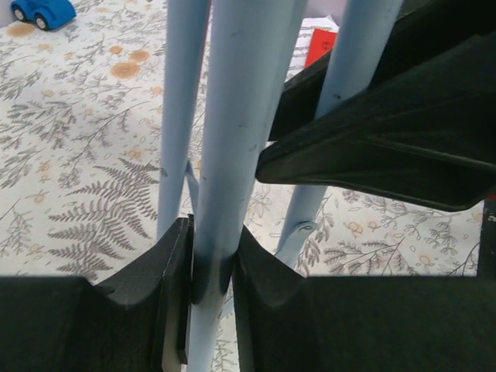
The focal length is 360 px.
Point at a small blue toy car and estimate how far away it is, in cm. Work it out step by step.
Location: (47, 9)
Endpoints: (15, 0), (70, 19)
Span in the image = sqrt((70 - 15)^2 + (19 - 0)^2) = 58 px
Actual span: about 9.0 cm
Distance = focal length * actual span / span in the image = 360 * 9.0 / 58 = 55.9 cm
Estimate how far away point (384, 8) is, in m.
0.086
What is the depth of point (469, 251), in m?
0.341
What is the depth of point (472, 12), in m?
0.104
